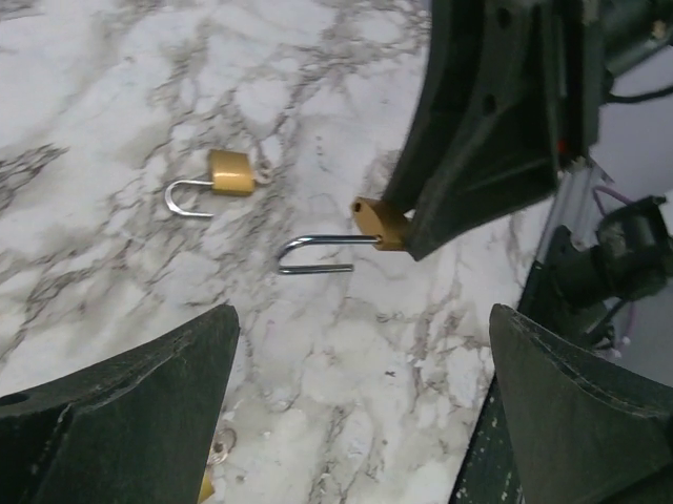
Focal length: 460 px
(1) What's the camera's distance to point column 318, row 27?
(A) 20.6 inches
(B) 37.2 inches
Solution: (A)
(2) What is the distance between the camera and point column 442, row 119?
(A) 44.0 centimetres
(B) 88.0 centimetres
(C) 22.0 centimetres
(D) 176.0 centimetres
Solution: (C)
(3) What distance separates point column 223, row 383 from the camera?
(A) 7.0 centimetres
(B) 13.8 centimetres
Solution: (B)
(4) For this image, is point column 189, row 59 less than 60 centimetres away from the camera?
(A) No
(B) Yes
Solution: (B)
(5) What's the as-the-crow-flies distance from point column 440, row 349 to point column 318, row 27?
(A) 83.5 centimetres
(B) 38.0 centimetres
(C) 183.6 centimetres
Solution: (B)
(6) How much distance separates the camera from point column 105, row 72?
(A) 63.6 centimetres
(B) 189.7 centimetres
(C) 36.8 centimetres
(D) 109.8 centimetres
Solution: (C)
